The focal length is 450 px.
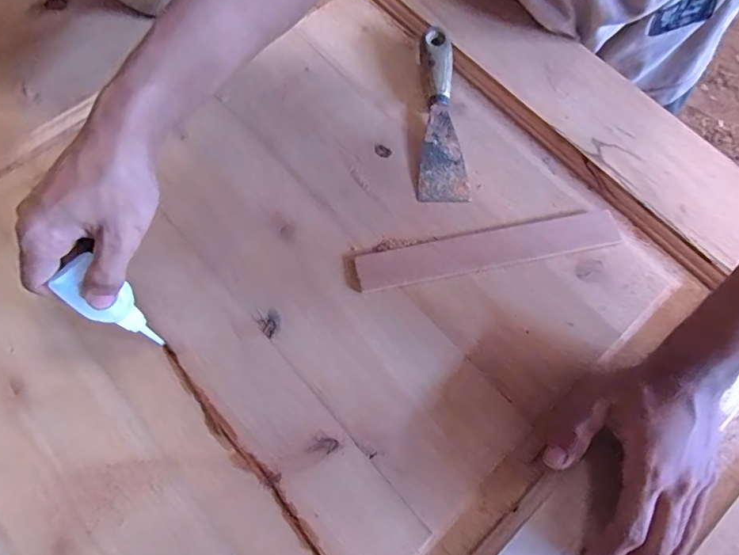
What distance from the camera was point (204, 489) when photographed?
1.080 feet

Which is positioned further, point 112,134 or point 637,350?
point 637,350

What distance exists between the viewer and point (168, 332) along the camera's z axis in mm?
363

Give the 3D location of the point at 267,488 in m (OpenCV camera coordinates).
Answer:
(-0.074, 0.154, 0.326)

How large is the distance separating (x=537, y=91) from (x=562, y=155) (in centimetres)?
7.1

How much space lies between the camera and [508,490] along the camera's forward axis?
32.8 centimetres

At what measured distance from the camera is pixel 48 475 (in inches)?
13.04

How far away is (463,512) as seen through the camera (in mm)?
326

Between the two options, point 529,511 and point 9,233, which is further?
point 9,233

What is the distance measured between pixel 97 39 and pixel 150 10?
0.210ft

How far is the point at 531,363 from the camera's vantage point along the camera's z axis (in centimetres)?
35.9

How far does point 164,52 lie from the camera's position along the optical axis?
11.45 inches

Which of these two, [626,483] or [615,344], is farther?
[615,344]

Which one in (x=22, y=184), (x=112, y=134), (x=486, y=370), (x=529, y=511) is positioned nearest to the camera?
(x=112, y=134)

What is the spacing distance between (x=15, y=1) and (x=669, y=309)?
693mm

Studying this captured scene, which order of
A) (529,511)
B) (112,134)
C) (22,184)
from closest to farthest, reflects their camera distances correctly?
1. (112,134)
2. (529,511)
3. (22,184)

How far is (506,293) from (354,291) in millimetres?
129

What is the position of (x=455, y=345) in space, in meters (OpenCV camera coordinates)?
(0.071, 0.056, 0.366)

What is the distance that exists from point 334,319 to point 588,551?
0.246 meters

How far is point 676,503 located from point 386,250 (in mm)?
273

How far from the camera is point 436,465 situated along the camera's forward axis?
33.5 centimetres

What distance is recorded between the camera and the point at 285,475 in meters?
0.328

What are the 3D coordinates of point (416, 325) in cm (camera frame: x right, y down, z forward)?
(3.9, 4.0, 37.1)
